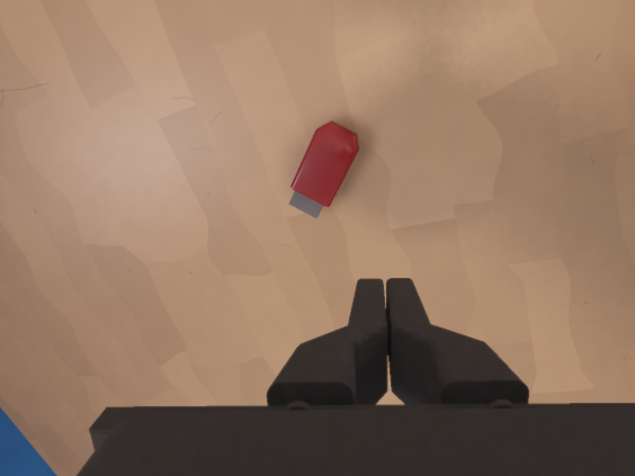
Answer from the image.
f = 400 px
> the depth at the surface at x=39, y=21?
Around 20 cm.
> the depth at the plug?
Around 20 cm.
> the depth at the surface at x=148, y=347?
Around 29 cm.
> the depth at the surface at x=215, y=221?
Around 23 cm.
